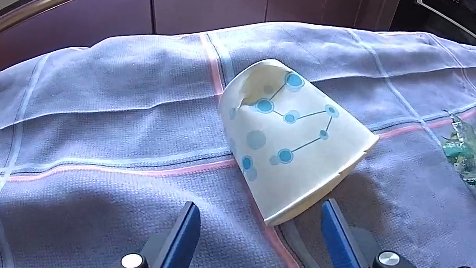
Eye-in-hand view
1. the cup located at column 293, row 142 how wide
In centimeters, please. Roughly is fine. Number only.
8
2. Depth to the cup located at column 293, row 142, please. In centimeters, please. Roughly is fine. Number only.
14
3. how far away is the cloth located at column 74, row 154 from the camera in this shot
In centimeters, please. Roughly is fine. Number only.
15
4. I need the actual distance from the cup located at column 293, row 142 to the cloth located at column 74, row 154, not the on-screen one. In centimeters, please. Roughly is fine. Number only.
13
